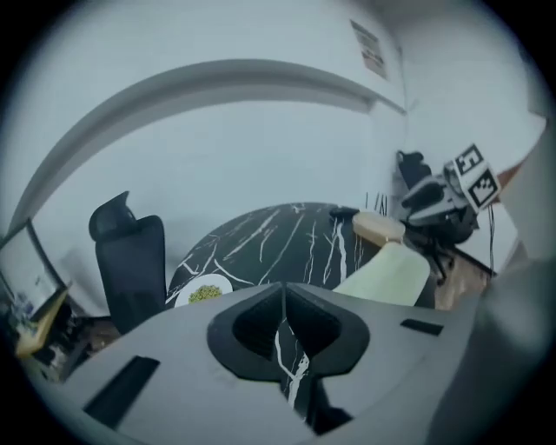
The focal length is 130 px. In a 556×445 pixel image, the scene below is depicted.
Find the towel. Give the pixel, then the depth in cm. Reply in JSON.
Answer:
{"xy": [386, 273], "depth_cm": 25.3}

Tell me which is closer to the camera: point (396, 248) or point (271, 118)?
point (396, 248)

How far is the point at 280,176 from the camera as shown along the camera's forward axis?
0.782 m

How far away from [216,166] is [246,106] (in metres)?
0.364

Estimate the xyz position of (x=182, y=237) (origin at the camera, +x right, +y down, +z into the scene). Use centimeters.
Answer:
(-59.7, 10.0, 69.7)

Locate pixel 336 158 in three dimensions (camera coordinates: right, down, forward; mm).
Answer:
(424, -471, 880)

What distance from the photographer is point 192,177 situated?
60.3 cm

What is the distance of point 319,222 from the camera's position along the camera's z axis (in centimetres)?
51.8

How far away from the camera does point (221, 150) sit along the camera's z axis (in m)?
0.607

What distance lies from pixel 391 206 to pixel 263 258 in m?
1.676

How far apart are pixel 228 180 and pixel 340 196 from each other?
85.6 cm

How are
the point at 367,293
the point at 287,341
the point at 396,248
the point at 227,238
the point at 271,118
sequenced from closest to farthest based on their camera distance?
1. the point at 287,341
2. the point at 367,293
3. the point at 396,248
4. the point at 227,238
5. the point at 271,118

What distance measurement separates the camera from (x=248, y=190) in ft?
2.451

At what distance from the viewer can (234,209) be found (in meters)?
0.757

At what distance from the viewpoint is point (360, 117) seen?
81.4cm

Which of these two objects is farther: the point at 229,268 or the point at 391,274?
the point at 229,268

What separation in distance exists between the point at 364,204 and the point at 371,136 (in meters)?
0.653

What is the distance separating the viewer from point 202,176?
62.1 cm
